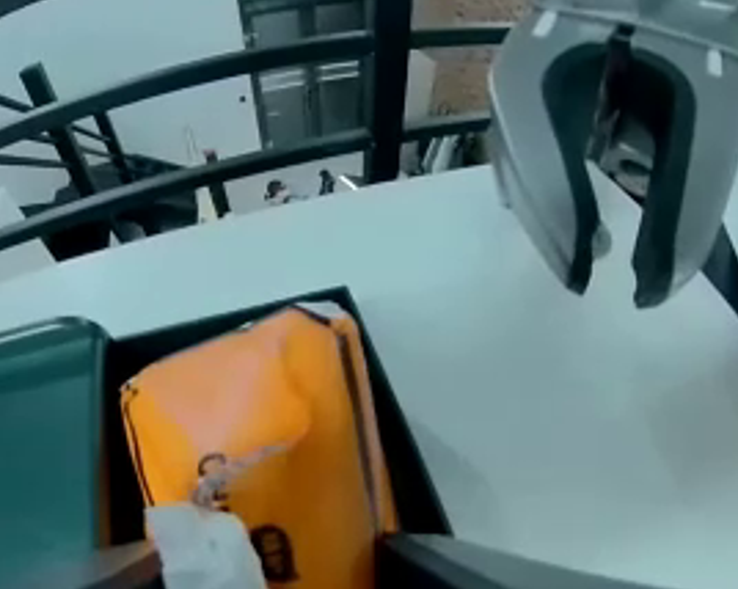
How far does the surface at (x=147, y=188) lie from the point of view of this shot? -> About 63.6 centimeters from the camera.
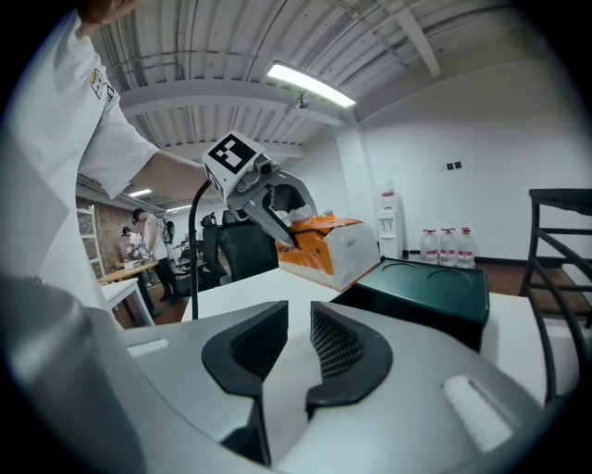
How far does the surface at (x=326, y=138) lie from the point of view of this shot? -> About 294.0 centimeters from the camera.
